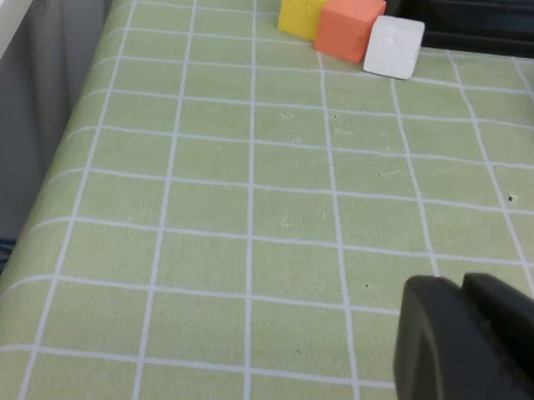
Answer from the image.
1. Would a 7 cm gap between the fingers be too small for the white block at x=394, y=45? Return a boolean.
False
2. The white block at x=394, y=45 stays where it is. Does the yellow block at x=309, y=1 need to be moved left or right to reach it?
Right.
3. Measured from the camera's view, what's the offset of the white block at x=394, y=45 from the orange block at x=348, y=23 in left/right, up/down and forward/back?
2.9 cm right, 1.7 cm down and 1.2 cm back.
